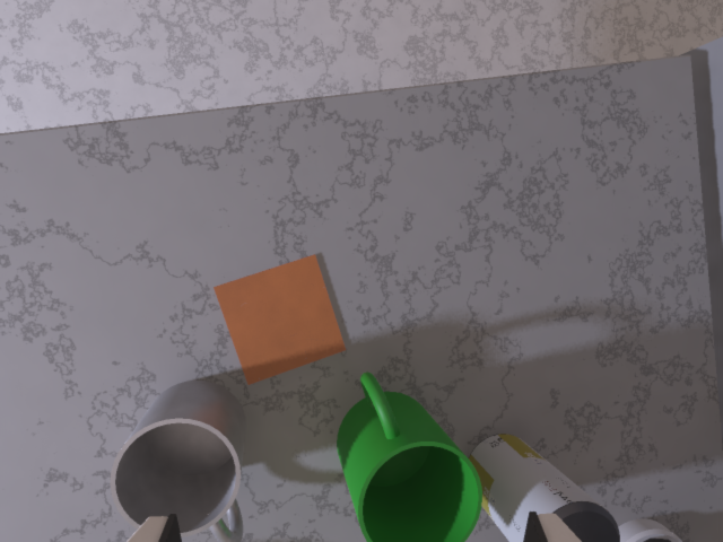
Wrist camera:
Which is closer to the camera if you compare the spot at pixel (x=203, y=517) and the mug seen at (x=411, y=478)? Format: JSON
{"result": "spot at pixel (x=203, y=517)"}

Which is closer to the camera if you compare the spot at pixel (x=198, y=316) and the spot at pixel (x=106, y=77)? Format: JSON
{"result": "spot at pixel (x=198, y=316)"}

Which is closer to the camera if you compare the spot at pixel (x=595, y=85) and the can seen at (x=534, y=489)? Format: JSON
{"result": "can seen at (x=534, y=489)"}

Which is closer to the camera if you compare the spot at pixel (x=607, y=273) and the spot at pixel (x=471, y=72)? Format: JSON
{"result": "spot at pixel (x=607, y=273)"}

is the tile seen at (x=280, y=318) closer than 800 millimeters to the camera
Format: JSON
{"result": true}

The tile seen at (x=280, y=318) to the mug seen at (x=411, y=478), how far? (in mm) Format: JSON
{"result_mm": 180}

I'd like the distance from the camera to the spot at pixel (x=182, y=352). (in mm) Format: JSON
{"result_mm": 389}

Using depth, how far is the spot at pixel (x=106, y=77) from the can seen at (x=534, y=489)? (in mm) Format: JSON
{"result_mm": 1231}

